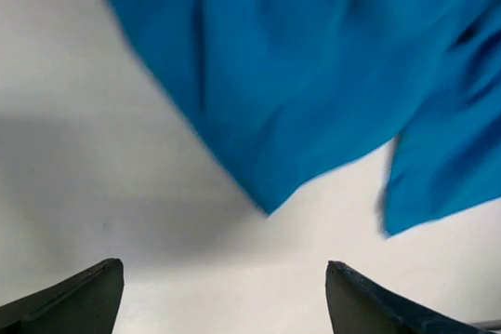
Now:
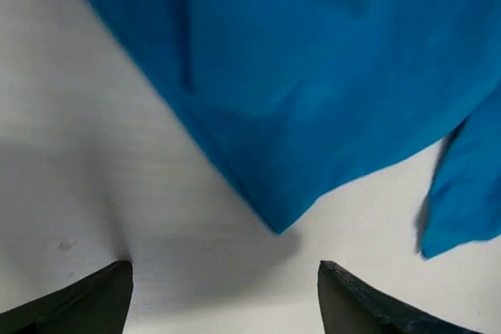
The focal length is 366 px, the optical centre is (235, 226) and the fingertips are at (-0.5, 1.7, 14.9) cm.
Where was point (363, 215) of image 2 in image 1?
[334, 200]
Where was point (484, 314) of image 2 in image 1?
[444, 288]
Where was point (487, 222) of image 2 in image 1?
[433, 206]
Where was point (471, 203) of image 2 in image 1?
[419, 190]
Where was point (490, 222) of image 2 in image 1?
[435, 206]
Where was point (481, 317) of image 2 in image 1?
[441, 291]
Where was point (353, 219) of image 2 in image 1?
[327, 203]
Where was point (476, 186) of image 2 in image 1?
[420, 177]
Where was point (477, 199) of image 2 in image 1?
[423, 187]
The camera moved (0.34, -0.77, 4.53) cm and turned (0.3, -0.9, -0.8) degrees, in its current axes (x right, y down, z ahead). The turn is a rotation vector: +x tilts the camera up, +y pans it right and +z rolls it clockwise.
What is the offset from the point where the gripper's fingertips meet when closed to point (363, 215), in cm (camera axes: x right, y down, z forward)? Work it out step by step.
Same point in image 1: (334, 200)
Lens distortion: small
Without the rotation = (334, 200) rotated by (-0.3, 0.9, 0.8) degrees = (341, 203)
Disparity in x = 341 - 363 = -22 px
Pixels from centre = 341 - 235 = 106 px
Depth = (focal length · move right - pixels from centre · move ahead) / disparity = (366 · 0.34 - 106 · 4.53) / (-22) = (124.44 - 480.18) / (-22) = -355.74 / (-22) = 16.2 cm
Right of the camera = (x - centre x) · depth / focal length = (363 - 235) · 16.2 / 366 = 5.7 cm
Down from the camera = (y - centre y) · depth / focal length = (215 - 226) · 16.2 / 366 = -0.5 cm
Offset = (right, down, depth) - fingertips = (5.7, -0.5, 16.2) - (-0.5, 1.7, 14.9) = (6.2, -2.2, 1.3) cm
Is that point where the fingertips would close? no
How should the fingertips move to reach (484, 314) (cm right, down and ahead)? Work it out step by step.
Same point in image 1: (444, 288)
Lens distortion: small
Without the rotation = (444, 288) rotated by (-0.3, 0.9, 0.8) degrees = (451, 294)
Disparity in x = 451 - 484 = -33 px
Pixels from centre = 451 - 235 = 216 px
Depth = (focal length · move right - pixels from centre · move ahead) / disparity = (366 · 0.34 - 216 · 4.53) / (-33) = (124.44 - 978.48) / (-33) = -854.04 / (-33) = 25.9 cm
Right of the camera ≈ 17.9 cm
Down from the camera ≈ 6.3 cm
Offset = (right, down, depth) - fingertips = (17.9, 6.3, 25.9) - (-0.5, 1.7, 14.9) = (18.4, 4.6, 11.0) cm
Is that point where the fingertips would close? no
